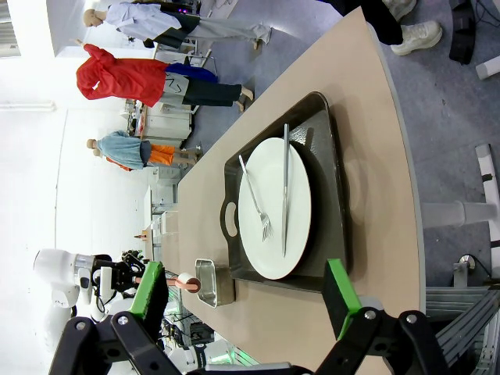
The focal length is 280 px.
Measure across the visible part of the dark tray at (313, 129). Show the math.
Actual size ≈ 29.0 cm
Opposite edges: (274, 121), (289, 287)
Size in the image = √((289 - 274)² + (287 - 121)²) = 167 px
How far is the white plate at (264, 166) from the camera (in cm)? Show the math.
Actual size ≈ 25.5 cm
Opposite edges: (274, 138), (274, 279)
Size in the image = 279 - 138 = 141 px
Depth = focal length × actual size / size in the image = 280 × 25.5 / 141 = 50.6 cm
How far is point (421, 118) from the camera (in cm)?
105.7
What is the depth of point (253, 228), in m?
0.582
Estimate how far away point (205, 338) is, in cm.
178.2
